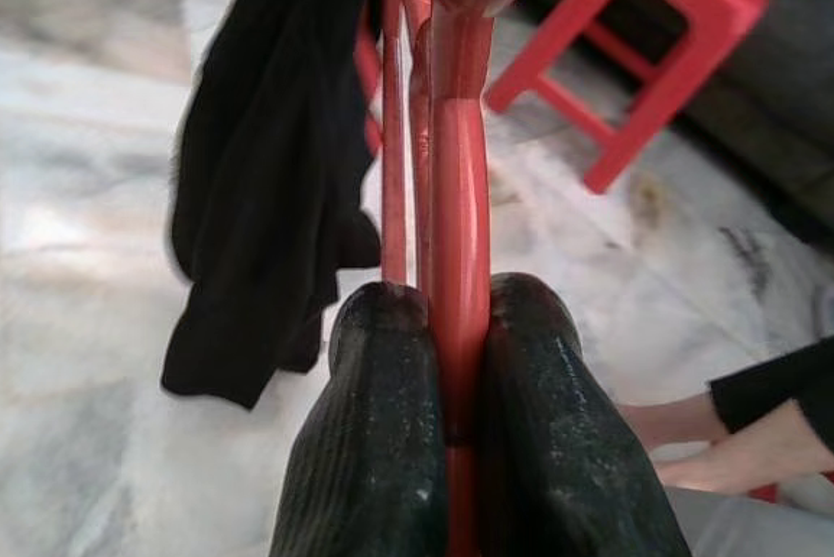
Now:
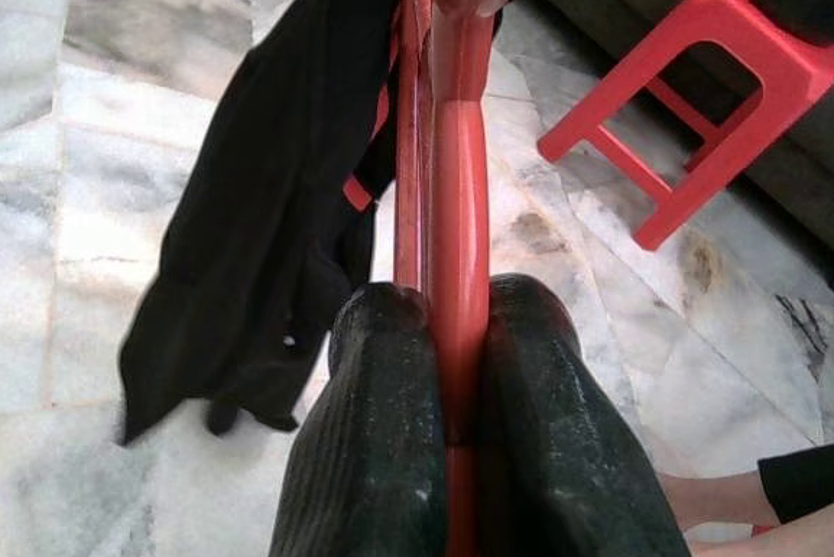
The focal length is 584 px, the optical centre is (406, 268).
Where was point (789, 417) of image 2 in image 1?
[738, 341]
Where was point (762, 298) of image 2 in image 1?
[707, 232]
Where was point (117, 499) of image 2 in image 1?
[93, 484]
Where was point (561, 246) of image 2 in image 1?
[513, 197]
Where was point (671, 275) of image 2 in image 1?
[620, 216]
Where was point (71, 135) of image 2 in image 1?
[1, 123]
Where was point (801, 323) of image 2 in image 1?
[745, 252]
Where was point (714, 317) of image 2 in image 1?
[664, 253]
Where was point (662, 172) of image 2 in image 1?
[606, 116]
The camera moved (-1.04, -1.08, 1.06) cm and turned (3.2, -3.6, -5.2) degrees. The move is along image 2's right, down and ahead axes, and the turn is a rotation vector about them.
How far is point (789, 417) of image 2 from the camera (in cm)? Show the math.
Match in image 1: (738, 341)
Lens distortion: small
With the camera's turn undone = (738, 341) rotated by (-3.2, 3.6, 5.2) degrees = (782, 411)
Disparity in x = 782 - 789 = -7 px, too small to triangulate
Depth by eye: about 117.9 cm
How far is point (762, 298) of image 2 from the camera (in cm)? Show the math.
Match in image 1: (707, 232)
Lens distortion: small
With the camera's turn undone = (707, 232) rotated by (-3.2, 3.6, 5.2) degrees = (755, 294)
Disparity in x = 755 - 762 = -7 px, too small to triangulate
Depth by eye: about 132.9 cm
